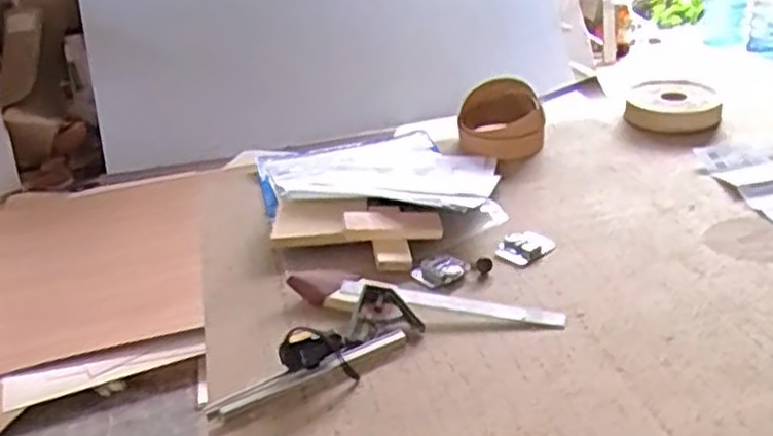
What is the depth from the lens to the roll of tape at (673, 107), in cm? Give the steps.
Edge pixels: (624, 106), (722, 106)
Physical span across the line of sight ≈ 20.1 cm
Apparent span = 722 - 624 = 98 px
Focal length ≈ 770 px
Depth = focal length × physical span / apparent span = 770 × 20.1 / 98 = 157.9 cm
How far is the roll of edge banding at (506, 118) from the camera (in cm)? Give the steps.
Edge pixels: (457, 118), (545, 118)
Physical span across the line of sight ≈ 17.8 cm
Apparent span = 545 - 457 = 88 px
Depth = focal length × physical span / apparent span = 770 × 17.8 / 88 = 155.8 cm
